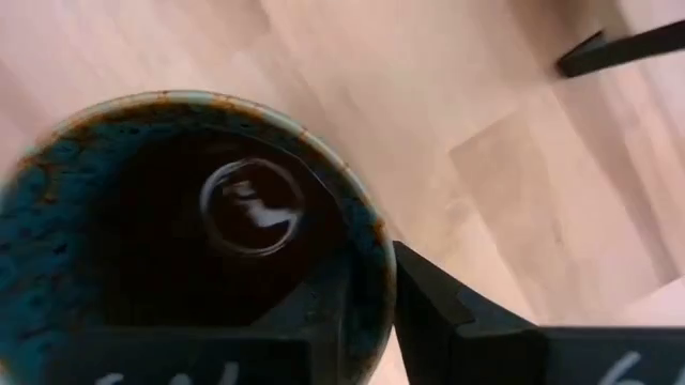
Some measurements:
the dark speckled mug at pixel (50, 266) distance from fingertips	9 cm.
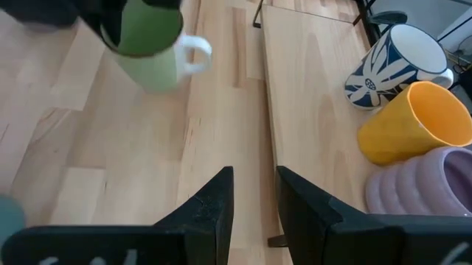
the handle at pixel (189, 43) distance from fingertips	21 cm.
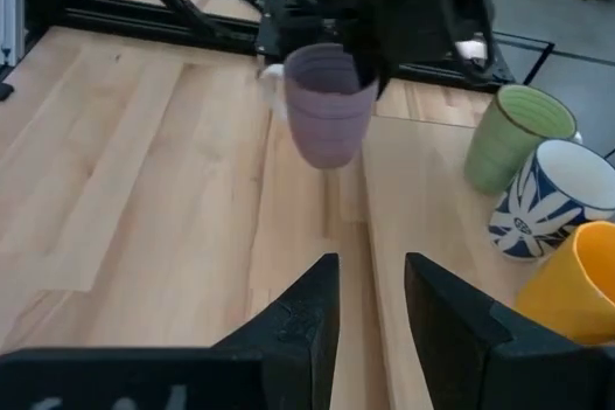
the white patterned mug at pixel (567, 192) distance from fingertips	28 cm.
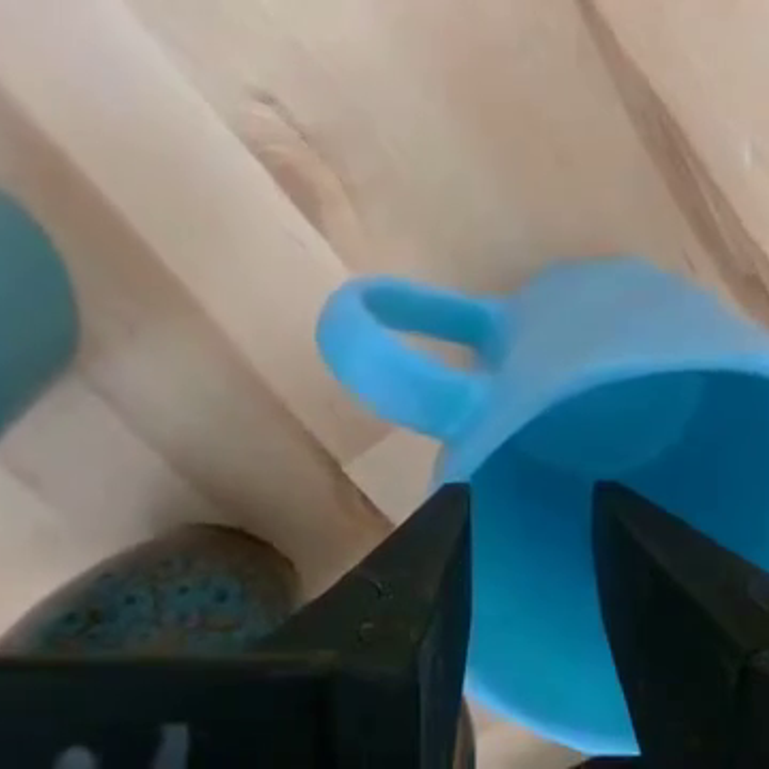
the handle at pixel (409, 385) distance from fingertips	3 cm.
